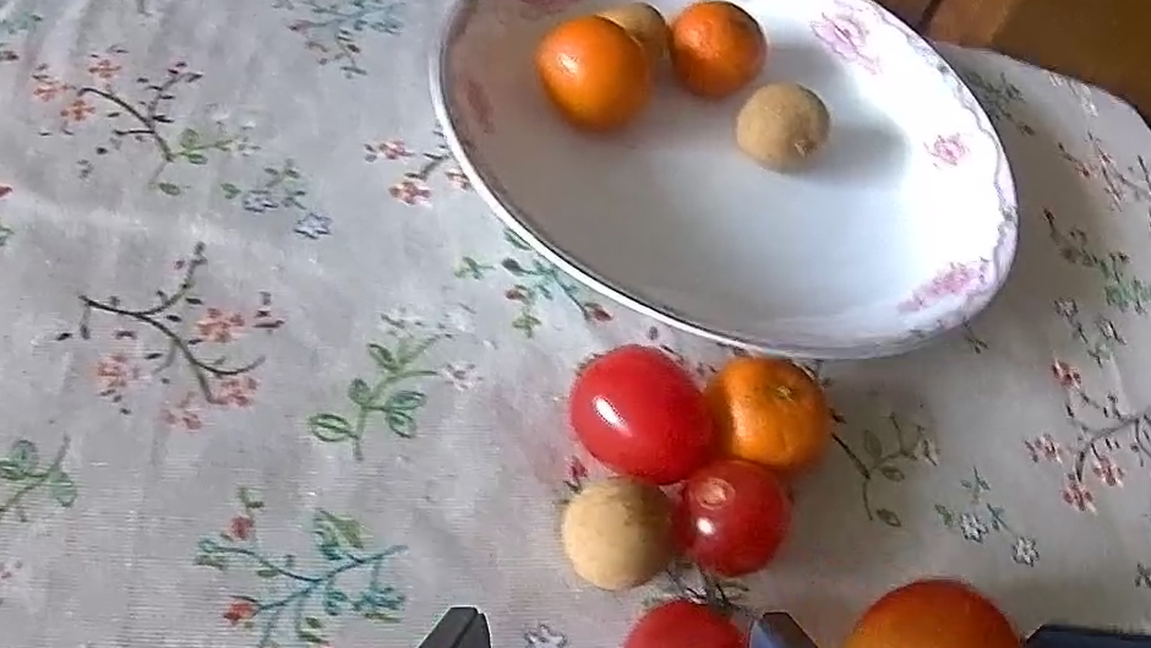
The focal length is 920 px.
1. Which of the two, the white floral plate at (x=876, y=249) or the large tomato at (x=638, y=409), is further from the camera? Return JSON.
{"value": "white floral plate"}
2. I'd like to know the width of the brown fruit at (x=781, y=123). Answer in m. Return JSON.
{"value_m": 0.028}
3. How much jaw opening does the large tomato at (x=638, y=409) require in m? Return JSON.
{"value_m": 0.035}
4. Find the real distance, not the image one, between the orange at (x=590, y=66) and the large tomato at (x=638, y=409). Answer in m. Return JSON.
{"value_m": 0.111}
